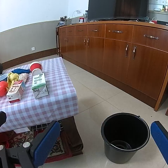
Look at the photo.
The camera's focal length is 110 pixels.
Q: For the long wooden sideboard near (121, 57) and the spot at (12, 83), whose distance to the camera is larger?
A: The long wooden sideboard near (121, 57) is the farther one.
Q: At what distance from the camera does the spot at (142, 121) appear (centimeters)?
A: Its depth is about 48.0 cm.
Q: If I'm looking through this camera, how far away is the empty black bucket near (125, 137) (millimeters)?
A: 590 mm from the camera.
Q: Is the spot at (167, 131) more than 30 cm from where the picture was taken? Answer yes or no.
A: yes
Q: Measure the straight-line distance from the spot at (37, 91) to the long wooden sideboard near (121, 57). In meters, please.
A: approx 0.934 m
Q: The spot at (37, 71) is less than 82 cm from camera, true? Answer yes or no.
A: yes
